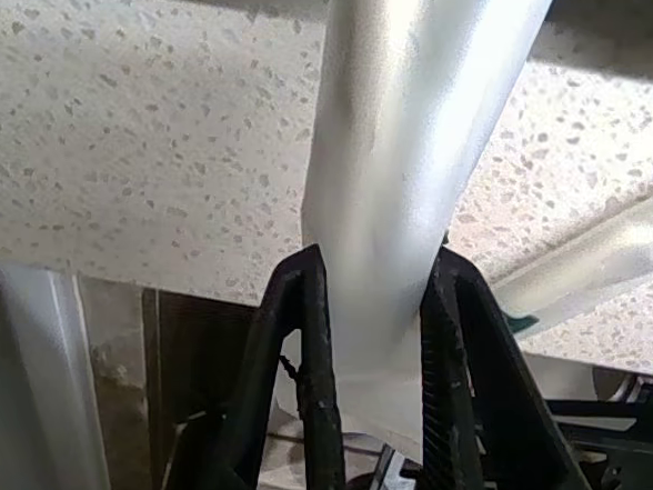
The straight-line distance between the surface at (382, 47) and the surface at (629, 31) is 11.7 cm.
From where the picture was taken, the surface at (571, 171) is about 23.2 cm away.
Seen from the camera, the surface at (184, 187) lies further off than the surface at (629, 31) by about 4.8 cm.
